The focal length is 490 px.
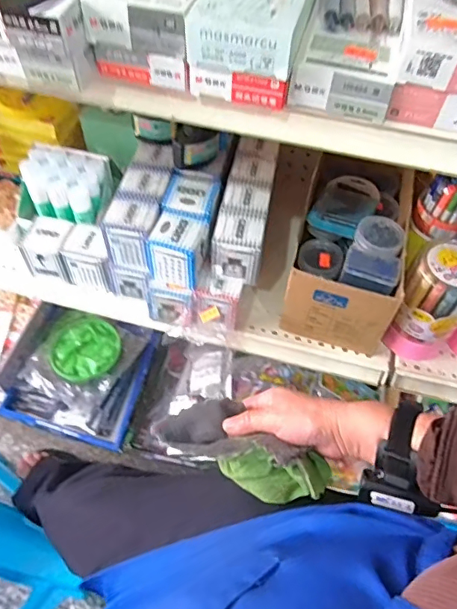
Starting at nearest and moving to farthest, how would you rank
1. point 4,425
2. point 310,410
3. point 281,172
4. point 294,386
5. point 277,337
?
point 310,410, point 277,337, point 281,172, point 294,386, point 4,425

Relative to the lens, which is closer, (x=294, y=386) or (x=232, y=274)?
(x=232, y=274)

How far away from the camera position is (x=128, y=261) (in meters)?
0.578

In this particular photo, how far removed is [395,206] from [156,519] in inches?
20.12

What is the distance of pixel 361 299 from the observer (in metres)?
0.522

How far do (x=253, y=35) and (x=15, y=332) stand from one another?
911 millimetres

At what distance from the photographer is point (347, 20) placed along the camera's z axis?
359mm

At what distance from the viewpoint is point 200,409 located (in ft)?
1.637

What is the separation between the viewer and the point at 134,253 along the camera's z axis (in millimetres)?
566

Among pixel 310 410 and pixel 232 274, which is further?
pixel 232 274

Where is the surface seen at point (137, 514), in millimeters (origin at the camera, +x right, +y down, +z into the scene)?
(-100, 230, 547)

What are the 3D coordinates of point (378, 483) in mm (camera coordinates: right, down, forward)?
(138, 165, 455)

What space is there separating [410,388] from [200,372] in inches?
18.87

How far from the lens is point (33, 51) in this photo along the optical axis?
329 mm

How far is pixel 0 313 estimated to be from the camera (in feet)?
3.507

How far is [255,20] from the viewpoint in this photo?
30.6cm

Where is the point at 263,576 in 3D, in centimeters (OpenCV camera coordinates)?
(2.6, 19.9, 36.5)

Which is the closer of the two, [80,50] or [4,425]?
[80,50]

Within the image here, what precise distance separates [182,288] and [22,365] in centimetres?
60.3

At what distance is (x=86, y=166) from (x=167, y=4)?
354 millimetres

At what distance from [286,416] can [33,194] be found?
0.421 metres

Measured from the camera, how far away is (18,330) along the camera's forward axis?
3.438 ft

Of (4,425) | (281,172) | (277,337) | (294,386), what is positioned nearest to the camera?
(277,337)
